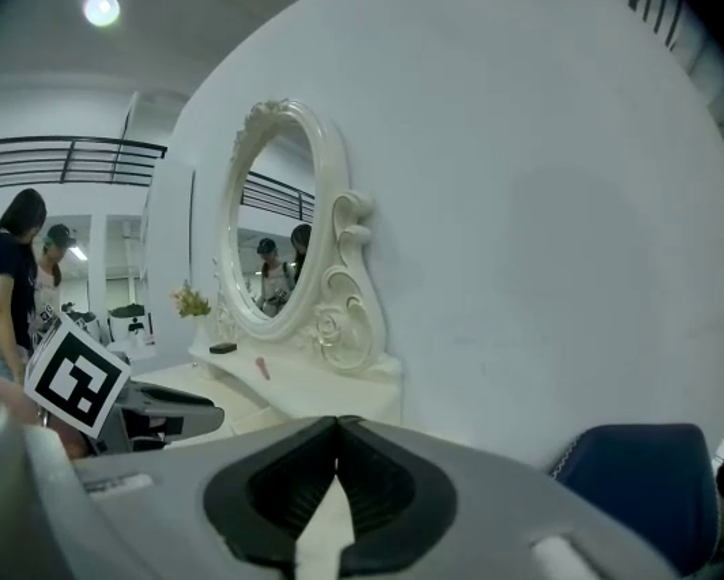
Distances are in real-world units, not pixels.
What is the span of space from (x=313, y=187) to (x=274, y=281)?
265 millimetres

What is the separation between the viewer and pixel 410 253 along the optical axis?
1.124 feet

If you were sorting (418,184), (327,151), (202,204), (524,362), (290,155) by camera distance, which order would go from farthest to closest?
1. (202,204)
2. (290,155)
3. (327,151)
4. (418,184)
5. (524,362)

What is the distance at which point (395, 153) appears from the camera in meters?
0.348

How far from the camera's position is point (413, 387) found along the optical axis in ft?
1.087

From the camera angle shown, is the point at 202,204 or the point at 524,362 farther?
the point at 202,204

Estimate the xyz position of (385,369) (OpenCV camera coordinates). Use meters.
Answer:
(0.041, 0.130, 0.323)

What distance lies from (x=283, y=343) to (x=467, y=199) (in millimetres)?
477

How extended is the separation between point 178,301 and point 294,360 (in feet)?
1.880

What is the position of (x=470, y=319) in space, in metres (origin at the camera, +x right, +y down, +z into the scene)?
(0.163, 0.041, 0.293)

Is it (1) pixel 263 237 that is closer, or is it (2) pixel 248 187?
(1) pixel 263 237

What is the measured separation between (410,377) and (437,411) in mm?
75

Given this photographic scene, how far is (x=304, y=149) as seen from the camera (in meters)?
0.455

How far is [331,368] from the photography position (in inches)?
15.09

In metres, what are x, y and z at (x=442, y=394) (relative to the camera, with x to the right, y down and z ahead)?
(0.137, 0.167, 0.305)

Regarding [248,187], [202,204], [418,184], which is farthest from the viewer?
[202,204]

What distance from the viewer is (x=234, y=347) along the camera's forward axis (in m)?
0.566

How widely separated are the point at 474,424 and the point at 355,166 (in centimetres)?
51.3

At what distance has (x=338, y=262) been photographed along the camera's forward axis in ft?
1.231

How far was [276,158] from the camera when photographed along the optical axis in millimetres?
539

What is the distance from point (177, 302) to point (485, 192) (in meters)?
0.964

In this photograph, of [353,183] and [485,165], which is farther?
[353,183]

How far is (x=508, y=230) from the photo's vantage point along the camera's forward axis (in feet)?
0.872
